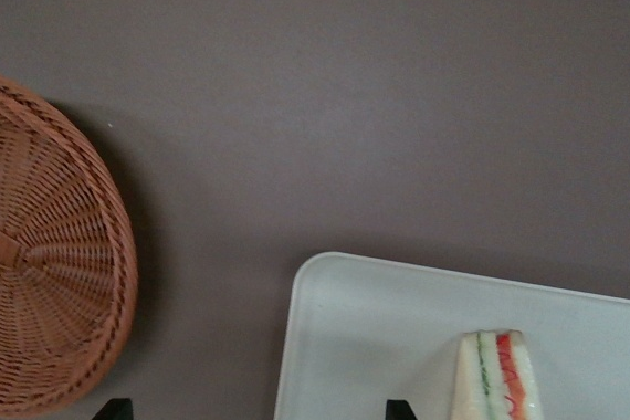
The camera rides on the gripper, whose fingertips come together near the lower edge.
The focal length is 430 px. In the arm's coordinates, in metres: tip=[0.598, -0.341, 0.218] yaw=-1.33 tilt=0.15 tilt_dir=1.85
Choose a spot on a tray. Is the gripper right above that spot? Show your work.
Tray: pixel (376, 325)
Spot straight below the gripper: (315, 286)
Error right in the image ~ 0.052 m
Error up in the image ~ -0.034 m
Image right, in the arm's axes = (cos(yaw), sin(yaw)) = (cos(-1.33), sin(-1.33)) = (0.238, -0.971)
Image up, in the arm's axes = (-sin(yaw), cos(yaw)) = (0.971, 0.238)
Move = error right * image right + error up * image up = 0.052 * (0.238, -0.971) + (-0.034) * (0.971, 0.238) = (-0.021, -0.059) m
New position = tip + move = (0.598, -0.341) + (-0.021, -0.059) = (0.577, -0.400) m
Distance to move = sqrt((-0.021)**2 + (-0.059)**2) = 0.063 m
Lined up (within 0.02 m)? 0.063 >= 0.02, so no
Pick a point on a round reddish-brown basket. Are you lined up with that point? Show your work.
Round reddish-brown basket: pixel (38, 262)
Spot straight below the gripper: (315, 286)
Error right in the image ~ -0.252 m
Error up in the image ~ 0.019 m
Image right, in the arm's axes = (cos(yaw), sin(yaw)) = (cos(-1.33), sin(-1.33)) = (0.238, -0.971)
Image up, in the arm's axes = (-sin(yaw), cos(yaw)) = (0.971, 0.238)
Move = error right * image right + error up * image up = -0.252 * (0.238, -0.971) + 0.019 * (0.971, 0.238) = (-0.042, 0.249) m
New position = tip + move = (0.598, -0.341) + (-0.042, 0.249) = (0.556, -0.092) m
Distance to move = sqrt((-0.042)**2 + 0.249**2) = 0.253 m
Lined up (within 0.02 m)? 0.253 >= 0.02, so no
